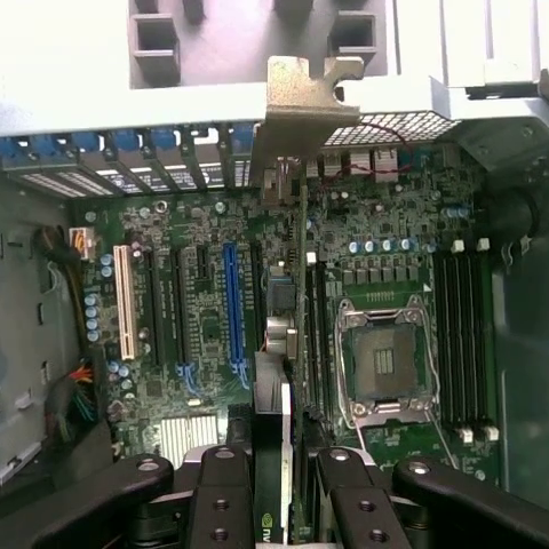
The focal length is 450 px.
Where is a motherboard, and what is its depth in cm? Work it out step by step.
Position in the image: (189, 273)
Edges: (86, 334), (491, 313)
Size in pixels = sqrt((491 - 86)**2 + (334 - 313)**2) = 406 px
Real size ~ 31.9 cm
Depth = focal length * real size / size in pixels = 450 * 31.9 / 406 = 35.4 cm
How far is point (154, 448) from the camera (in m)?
0.352
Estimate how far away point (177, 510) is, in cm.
9.5
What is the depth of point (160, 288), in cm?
35.0
